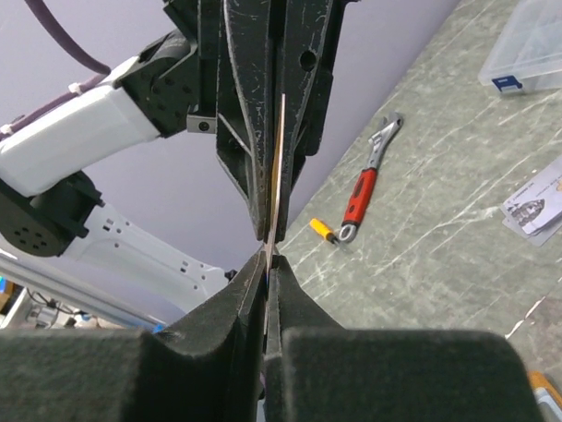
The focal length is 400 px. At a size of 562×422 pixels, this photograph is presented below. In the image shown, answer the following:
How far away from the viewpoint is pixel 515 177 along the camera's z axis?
17.25 inches

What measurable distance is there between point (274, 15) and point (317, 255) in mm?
536

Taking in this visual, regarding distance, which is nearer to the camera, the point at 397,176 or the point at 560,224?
the point at 560,224

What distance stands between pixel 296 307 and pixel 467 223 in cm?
42.3

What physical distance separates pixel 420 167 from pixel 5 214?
51.9cm

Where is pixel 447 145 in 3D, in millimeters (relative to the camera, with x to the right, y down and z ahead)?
(234, -92, 561)

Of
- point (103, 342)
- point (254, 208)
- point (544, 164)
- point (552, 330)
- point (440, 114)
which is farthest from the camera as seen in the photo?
point (440, 114)

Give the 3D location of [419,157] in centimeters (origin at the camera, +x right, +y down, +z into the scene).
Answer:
(20.8, -8.1, 60.1)

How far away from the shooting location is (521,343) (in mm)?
341

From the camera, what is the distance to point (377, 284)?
0.528 meters

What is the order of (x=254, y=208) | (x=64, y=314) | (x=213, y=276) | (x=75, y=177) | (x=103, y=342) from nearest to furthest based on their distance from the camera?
1. (x=103, y=342)
2. (x=254, y=208)
3. (x=75, y=177)
4. (x=213, y=276)
5. (x=64, y=314)

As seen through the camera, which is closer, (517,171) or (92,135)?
(92,135)

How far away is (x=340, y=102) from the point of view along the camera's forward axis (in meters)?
0.796

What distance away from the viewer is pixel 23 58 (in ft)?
2.104

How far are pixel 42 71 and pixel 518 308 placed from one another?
29.38 inches

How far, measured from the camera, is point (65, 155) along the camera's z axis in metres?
0.362

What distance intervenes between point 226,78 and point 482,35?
593 millimetres

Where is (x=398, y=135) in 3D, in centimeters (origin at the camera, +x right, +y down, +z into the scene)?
(19.9, -12.8, 67.8)

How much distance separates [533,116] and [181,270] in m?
0.462

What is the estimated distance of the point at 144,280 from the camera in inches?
19.45

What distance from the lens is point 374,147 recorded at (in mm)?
701

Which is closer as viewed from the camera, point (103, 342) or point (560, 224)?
point (103, 342)

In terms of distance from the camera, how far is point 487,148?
1.620 ft
